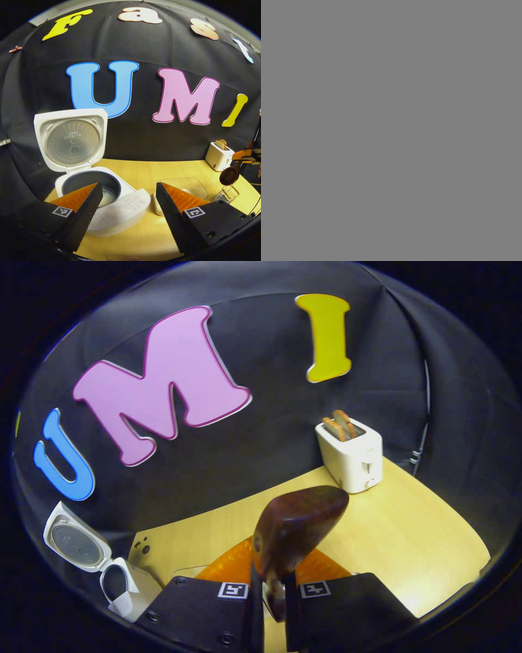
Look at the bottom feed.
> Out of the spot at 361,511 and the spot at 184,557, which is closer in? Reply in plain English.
The spot at 361,511, it seems.
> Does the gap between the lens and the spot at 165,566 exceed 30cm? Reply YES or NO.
YES
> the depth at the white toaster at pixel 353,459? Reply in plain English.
It's 36.6cm away.
